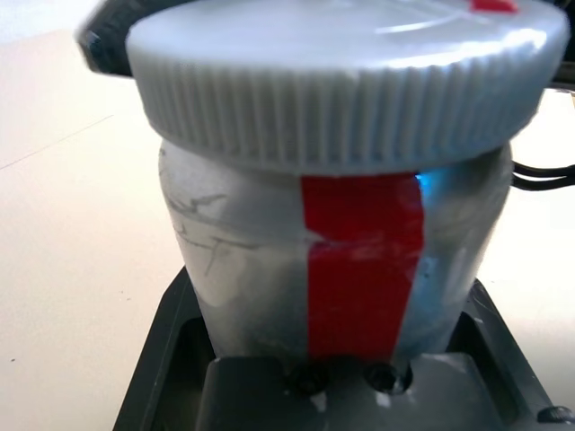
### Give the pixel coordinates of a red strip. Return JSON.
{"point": [364, 261]}

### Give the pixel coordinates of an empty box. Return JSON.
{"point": null}

